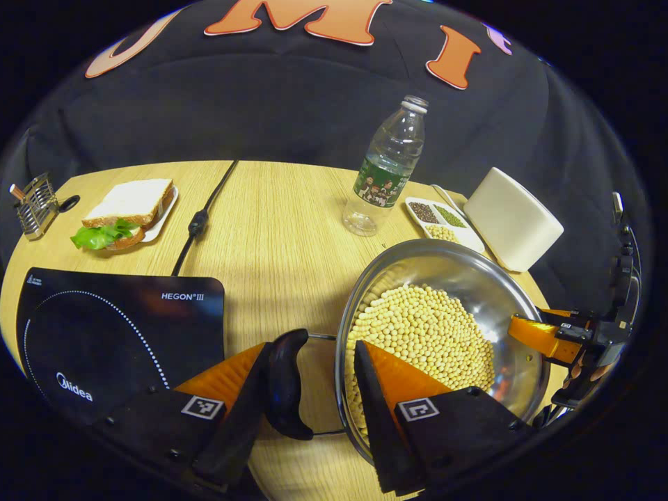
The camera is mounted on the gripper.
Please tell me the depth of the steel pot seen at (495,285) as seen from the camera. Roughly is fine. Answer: 9 in
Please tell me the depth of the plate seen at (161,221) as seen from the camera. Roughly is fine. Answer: 8 in
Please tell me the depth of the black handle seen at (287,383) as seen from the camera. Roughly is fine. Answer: 4 in
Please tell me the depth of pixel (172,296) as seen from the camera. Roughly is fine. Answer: 5 in
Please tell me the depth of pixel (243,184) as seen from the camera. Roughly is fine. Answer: 13 in
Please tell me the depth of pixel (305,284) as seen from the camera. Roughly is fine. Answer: 9 in
